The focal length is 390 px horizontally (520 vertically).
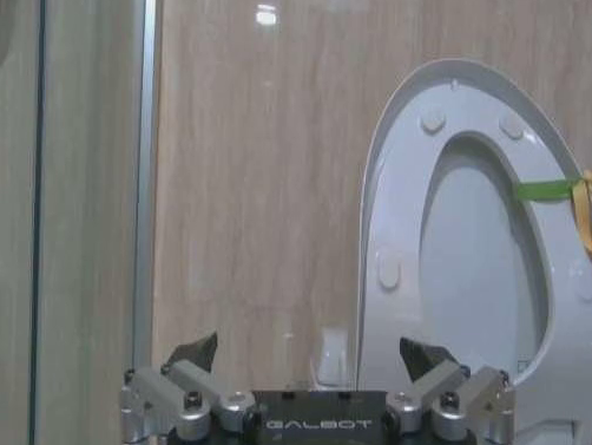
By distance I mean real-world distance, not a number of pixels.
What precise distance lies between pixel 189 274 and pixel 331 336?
0.337 meters

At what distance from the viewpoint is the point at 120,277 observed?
0.808m

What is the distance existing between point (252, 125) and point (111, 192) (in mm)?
320

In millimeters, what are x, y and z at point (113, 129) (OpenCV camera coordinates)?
(-360, -137, 752)

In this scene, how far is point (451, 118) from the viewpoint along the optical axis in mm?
639

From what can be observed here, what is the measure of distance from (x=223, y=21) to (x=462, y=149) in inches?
22.30

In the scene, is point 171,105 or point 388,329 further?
point 171,105

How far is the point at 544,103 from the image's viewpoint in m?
0.947

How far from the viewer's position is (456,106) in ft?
2.129

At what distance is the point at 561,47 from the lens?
0.959 meters

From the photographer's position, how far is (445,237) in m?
0.638

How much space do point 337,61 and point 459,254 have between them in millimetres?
455

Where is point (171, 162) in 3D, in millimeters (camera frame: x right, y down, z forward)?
(-283, -102, 866)

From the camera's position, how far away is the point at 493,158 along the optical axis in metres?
0.648

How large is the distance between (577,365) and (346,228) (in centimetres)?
47.9

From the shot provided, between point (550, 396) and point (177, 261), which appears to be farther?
point (177, 261)

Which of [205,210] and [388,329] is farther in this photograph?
[205,210]

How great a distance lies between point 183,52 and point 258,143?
23.0cm

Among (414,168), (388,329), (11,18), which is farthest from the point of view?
(11,18)

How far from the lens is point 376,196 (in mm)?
595

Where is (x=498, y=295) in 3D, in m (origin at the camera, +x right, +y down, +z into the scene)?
(0.330, 0.090, 0.630)

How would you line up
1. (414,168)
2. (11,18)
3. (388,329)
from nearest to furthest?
(388,329) → (414,168) → (11,18)

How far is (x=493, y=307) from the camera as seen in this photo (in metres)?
0.628
